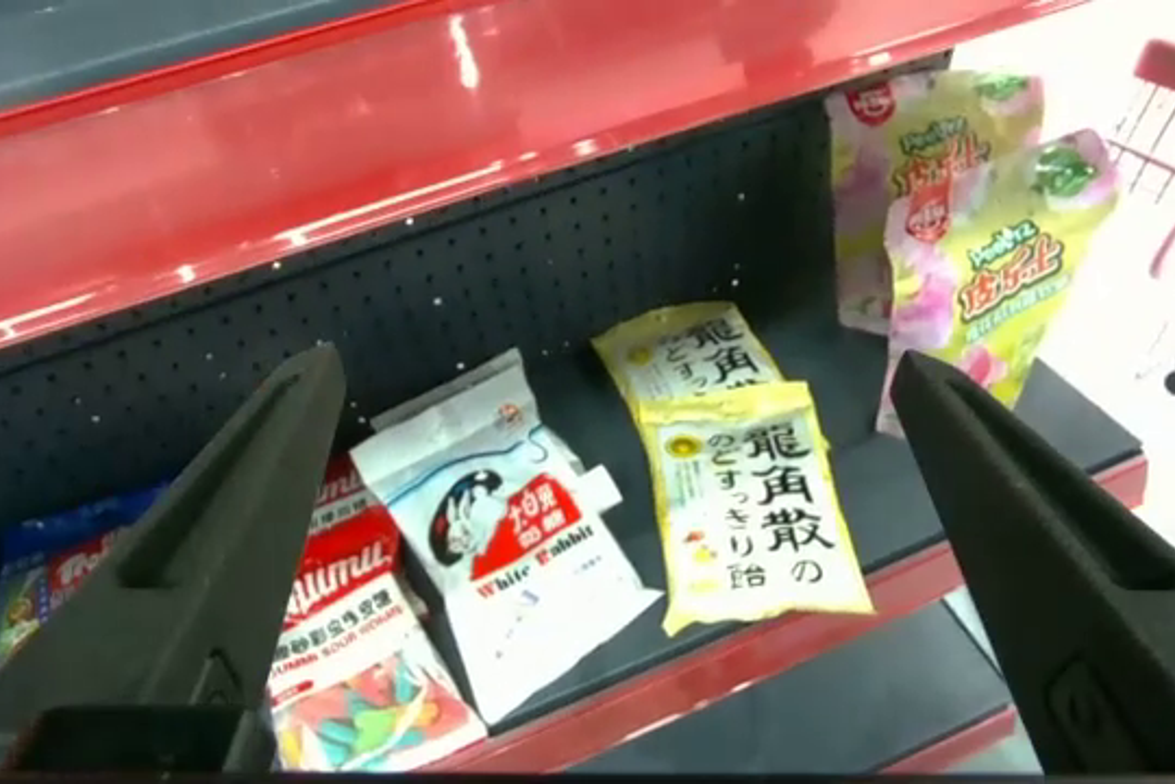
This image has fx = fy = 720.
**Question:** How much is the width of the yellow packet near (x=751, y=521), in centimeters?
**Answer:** 12.3cm.

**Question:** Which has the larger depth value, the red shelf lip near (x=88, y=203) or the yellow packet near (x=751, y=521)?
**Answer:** The yellow packet.

